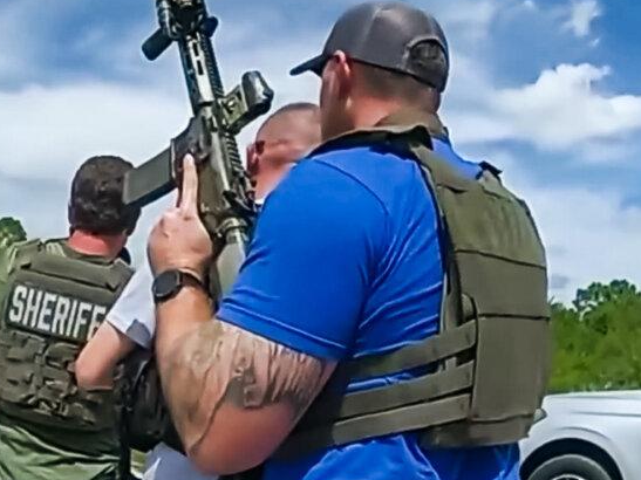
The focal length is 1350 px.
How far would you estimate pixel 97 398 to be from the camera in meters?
3.86

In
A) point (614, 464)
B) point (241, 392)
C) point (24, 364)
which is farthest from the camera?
point (614, 464)

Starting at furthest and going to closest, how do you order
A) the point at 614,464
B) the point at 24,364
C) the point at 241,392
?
the point at 614,464
the point at 24,364
the point at 241,392

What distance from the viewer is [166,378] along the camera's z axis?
6.98 feet

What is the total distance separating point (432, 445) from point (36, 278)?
2.27m

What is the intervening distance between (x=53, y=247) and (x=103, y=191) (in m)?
0.27

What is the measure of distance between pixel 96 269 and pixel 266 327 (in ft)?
7.19

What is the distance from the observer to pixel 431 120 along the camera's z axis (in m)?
2.30

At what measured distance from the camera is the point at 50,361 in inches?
160

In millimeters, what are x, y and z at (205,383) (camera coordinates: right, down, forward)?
(-172, 216, 2055)

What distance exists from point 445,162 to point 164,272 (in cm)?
51

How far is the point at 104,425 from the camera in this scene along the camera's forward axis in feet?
13.5

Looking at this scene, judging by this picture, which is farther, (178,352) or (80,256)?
(80,256)

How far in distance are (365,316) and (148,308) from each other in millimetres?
830

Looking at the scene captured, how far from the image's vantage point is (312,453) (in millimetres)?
2110

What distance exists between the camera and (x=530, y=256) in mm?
2330

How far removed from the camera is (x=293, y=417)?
204 cm

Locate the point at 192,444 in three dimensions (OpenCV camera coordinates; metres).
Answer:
(-0.20, 0.31, 2.10)

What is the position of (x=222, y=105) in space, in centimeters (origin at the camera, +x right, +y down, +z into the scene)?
(-19, -27, 270)

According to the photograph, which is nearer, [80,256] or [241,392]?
[241,392]

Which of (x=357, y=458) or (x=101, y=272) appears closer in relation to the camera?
(x=357, y=458)

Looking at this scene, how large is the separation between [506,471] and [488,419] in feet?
0.67

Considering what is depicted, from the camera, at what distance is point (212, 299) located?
2303 mm
